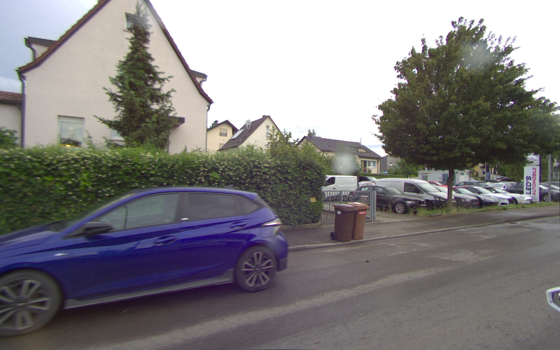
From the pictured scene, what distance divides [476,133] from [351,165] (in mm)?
25201

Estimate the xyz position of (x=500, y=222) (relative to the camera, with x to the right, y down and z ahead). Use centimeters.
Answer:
(826, 164, 1087)

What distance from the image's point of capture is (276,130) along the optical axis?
111 ft

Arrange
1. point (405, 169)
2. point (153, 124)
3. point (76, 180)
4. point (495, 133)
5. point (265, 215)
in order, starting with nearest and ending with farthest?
point (265, 215)
point (76, 180)
point (153, 124)
point (495, 133)
point (405, 169)

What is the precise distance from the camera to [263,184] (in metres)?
8.17

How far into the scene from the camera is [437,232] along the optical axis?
28.6 feet

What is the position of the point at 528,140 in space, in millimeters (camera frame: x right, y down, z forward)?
(10276, -1485, 11997)

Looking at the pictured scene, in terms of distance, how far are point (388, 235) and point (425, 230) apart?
1717mm

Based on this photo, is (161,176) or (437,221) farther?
(437,221)

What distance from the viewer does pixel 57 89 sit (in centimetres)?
1243

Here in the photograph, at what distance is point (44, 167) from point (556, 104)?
57.9 ft

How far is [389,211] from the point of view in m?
14.0

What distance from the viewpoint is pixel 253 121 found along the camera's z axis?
4090cm

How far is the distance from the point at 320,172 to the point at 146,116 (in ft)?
18.1

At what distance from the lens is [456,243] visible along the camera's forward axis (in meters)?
7.25

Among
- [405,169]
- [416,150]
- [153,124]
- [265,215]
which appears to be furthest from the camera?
[405,169]

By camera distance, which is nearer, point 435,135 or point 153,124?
point 153,124

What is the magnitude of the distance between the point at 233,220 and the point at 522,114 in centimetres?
1216

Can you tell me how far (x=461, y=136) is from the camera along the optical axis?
1192cm

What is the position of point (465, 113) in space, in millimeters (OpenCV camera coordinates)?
(6926, -2314, 10880)

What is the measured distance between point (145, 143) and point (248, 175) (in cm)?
303

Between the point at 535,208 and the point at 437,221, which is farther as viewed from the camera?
the point at 535,208

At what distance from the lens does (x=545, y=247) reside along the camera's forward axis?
686 cm
